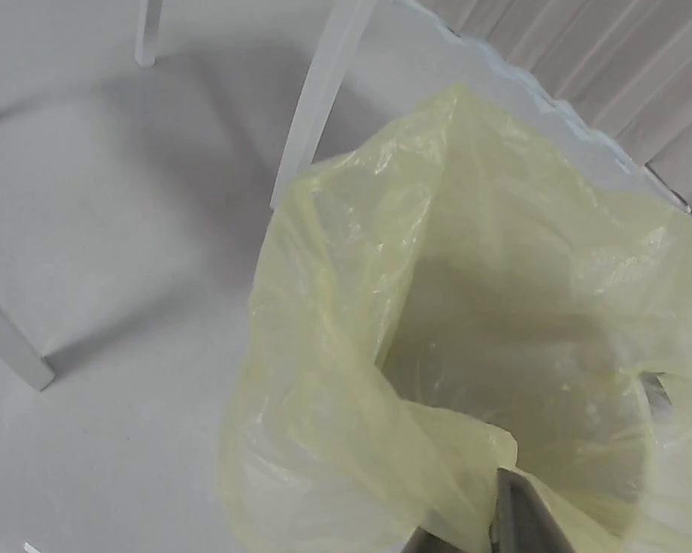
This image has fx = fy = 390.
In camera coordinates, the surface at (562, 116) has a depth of 1.123 m.
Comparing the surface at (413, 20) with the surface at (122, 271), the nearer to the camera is the surface at (122, 271).
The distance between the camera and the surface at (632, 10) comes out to 0.806 m.
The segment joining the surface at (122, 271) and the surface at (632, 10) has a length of 1.375 m.
